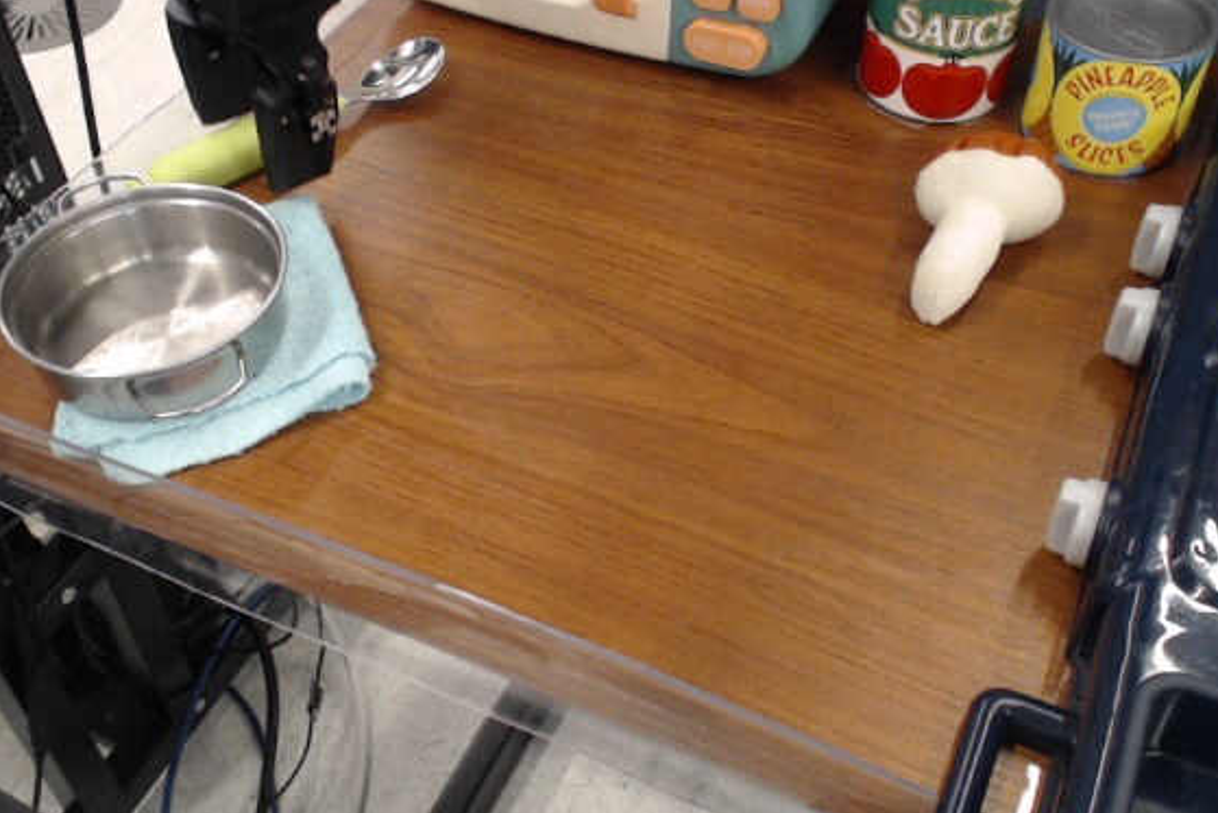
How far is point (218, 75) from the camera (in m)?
0.543
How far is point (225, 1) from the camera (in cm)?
47.7
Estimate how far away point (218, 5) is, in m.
0.484
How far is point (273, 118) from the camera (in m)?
0.489
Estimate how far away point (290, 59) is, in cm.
48.0
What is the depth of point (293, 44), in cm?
48.6
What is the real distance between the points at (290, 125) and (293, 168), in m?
0.031
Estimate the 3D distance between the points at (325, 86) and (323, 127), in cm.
1.6
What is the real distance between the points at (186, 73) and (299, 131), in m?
0.072
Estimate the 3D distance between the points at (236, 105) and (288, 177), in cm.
6.5
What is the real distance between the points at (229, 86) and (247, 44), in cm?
7.1
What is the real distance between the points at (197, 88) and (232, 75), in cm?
1.6
